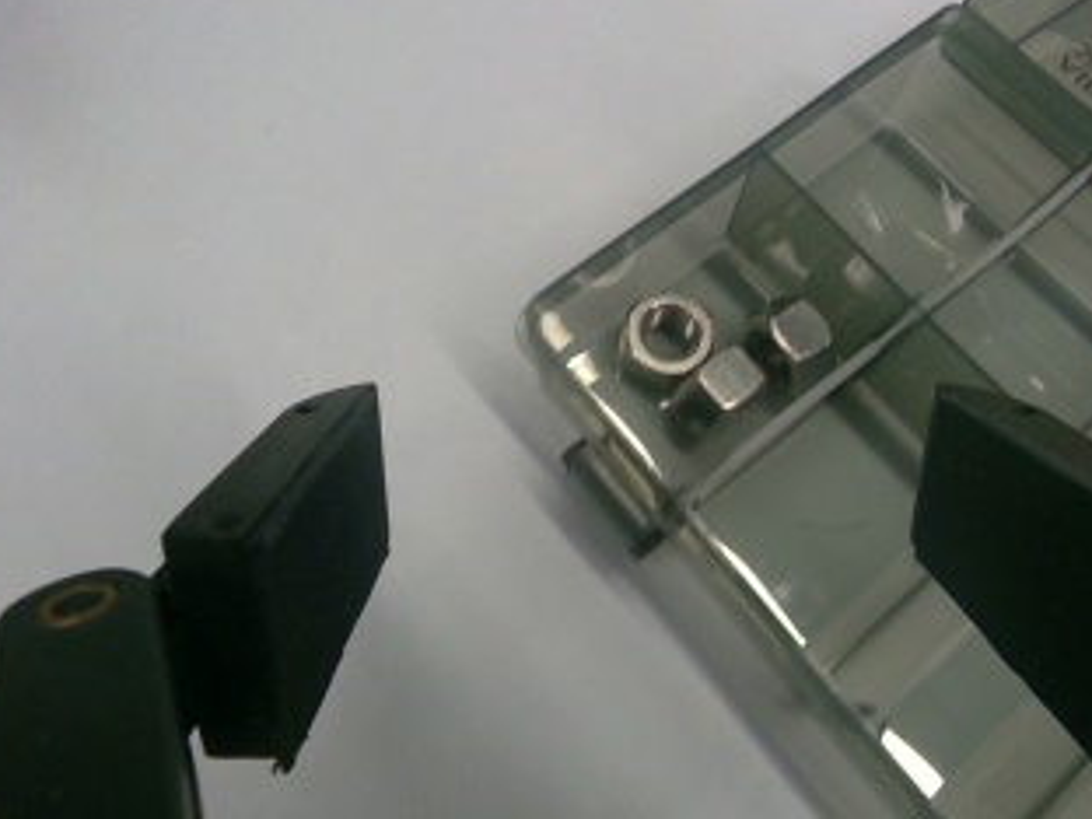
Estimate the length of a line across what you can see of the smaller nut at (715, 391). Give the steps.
Actual size ≈ 2.2 cm
Endpoints: (684, 423), (748, 359)
Size in pixels = sqrt((748 - 684)^2 + (423 - 359)^2) = 91 px
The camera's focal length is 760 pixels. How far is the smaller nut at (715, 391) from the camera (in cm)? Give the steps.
Distance from the camera = focal length * actual size / size in pixels = 760 * 2.2 / 91 = 18.4 cm
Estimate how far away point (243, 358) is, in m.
0.19
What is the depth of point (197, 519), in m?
0.07
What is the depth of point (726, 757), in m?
0.16
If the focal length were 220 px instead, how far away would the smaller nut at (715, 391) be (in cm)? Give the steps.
Distance from the camera = focal length * actual size / size in pixels = 220 * 2.2 / 91 = 5.3 cm
